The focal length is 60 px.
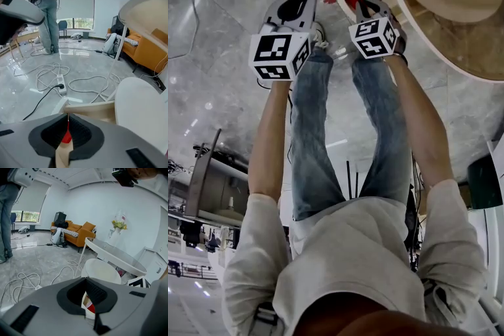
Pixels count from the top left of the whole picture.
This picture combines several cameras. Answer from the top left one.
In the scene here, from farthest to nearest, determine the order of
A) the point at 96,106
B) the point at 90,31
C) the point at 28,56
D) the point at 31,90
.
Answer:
the point at 90,31 > the point at 28,56 > the point at 31,90 > the point at 96,106

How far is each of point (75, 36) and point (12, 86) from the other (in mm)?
2544

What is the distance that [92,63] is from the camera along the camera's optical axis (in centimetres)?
77.5

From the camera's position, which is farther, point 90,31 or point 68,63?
point 90,31

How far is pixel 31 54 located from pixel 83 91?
1.333 meters

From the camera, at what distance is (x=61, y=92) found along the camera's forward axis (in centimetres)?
40.4

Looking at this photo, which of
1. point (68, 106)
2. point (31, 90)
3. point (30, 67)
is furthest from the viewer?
point (30, 67)

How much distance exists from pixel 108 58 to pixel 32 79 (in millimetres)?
1111

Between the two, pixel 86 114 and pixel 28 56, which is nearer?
pixel 86 114

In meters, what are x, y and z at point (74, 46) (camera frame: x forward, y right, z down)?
(1.256, -0.183, -0.840)

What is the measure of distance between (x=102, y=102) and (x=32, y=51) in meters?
1.760

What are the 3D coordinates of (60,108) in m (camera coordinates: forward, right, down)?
(0.181, -0.072, 0.080)

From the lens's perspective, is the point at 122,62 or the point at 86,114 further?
the point at 122,62

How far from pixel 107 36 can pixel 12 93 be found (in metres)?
2.453

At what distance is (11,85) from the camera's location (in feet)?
1.176

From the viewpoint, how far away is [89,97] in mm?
445

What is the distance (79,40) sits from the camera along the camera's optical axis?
1.701 meters

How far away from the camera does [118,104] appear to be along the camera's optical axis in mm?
209

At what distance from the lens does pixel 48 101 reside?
36.2cm

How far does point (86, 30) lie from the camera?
2.227 metres

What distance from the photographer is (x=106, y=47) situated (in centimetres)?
107.2

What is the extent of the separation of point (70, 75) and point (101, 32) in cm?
284.9

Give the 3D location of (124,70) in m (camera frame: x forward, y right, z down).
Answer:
(0.801, 0.572, -0.185)
